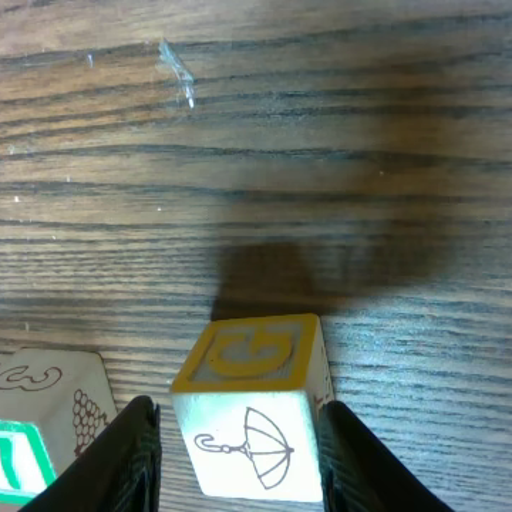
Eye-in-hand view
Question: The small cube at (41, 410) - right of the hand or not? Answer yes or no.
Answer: no

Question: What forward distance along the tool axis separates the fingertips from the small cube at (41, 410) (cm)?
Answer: 1.8 cm in the pointing direction.

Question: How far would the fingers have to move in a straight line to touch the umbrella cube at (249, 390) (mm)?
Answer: The fingertips are 9 mm from the umbrella cube at (249, 390).

